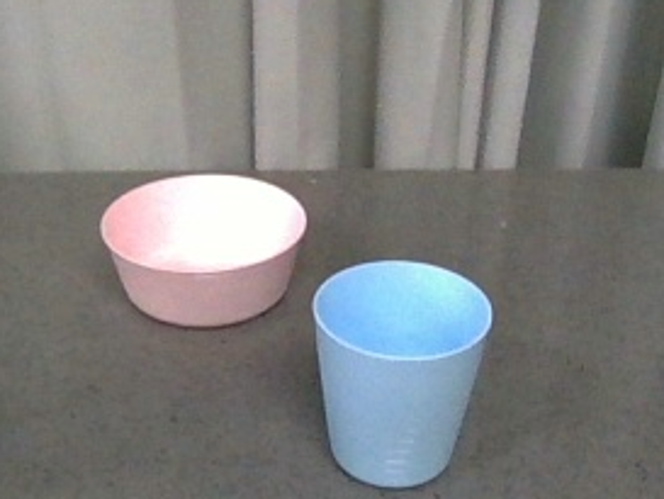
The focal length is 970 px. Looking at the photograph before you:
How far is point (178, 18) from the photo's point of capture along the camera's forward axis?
2.222ft

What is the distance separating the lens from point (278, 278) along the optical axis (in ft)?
1.826

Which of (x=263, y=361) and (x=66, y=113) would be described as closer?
(x=263, y=361)

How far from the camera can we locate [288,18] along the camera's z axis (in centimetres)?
67.7

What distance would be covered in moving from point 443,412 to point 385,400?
1.10 inches

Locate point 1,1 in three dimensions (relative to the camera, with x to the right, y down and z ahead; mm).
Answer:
(-238, -178, 694)

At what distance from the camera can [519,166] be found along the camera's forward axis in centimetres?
77.7

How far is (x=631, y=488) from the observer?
45.0cm

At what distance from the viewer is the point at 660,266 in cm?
63.9

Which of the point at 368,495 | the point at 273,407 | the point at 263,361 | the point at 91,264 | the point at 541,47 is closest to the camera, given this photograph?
the point at 368,495

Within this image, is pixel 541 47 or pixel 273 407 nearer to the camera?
pixel 273 407

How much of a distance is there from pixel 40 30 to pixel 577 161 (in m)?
0.416

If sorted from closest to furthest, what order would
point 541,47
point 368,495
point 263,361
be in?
1. point 368,495
2. point 263,361
3. point 541,47

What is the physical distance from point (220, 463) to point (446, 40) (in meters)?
0.360

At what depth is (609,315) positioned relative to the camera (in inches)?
23.03

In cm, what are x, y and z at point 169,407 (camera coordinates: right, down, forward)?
(-8.4, 8.1, 49.0)

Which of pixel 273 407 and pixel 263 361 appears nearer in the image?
pixel 273 407

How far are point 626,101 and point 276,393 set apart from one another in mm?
416

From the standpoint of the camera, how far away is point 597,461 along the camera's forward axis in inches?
18.38

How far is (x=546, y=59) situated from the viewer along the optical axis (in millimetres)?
731

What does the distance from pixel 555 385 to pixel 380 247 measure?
6.90 inches

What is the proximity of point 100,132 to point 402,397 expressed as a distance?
0.416 metres

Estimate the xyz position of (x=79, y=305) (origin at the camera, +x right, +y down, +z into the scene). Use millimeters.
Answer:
(-153, 34, 574)
